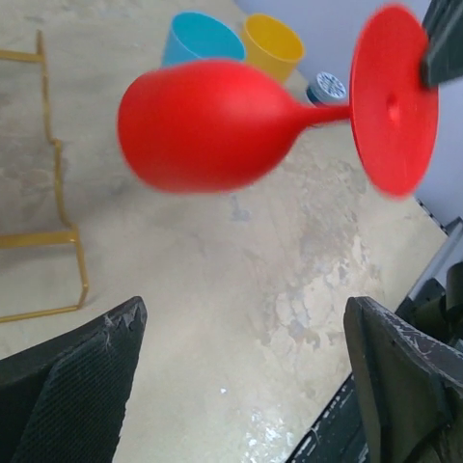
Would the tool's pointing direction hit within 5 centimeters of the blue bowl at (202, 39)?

No

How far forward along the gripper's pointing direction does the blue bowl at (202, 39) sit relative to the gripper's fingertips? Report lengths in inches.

15.9 inches

